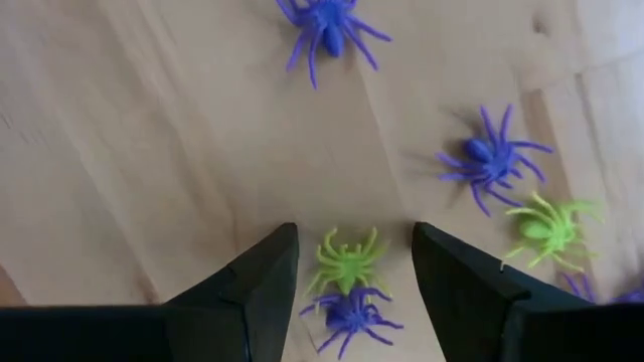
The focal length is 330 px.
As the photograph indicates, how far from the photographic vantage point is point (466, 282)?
0.235 ft

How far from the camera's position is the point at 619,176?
0.105 meters

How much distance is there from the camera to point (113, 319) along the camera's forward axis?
0.112 ft

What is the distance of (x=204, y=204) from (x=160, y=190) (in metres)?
0.015

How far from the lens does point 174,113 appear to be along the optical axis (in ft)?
0.320

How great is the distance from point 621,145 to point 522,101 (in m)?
0.037

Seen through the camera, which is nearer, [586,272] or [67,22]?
[67,22]

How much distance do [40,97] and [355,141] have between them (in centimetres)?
9.5

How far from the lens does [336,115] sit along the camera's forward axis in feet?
0.324

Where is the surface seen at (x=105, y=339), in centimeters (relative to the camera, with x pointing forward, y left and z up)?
(3.5, 2.4, -1.7)

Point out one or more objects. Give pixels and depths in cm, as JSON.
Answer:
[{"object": "green spider", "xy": [346, 262], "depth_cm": 11.0}, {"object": "purple spider", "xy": [350, 312], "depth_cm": 11.6}]

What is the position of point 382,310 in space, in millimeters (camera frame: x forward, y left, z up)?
(117, -20, -47)

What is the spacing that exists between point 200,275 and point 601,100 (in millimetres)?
140

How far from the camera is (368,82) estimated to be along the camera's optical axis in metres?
0.097

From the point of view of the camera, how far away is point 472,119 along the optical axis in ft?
0.327

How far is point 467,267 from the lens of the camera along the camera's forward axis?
7.2 cm
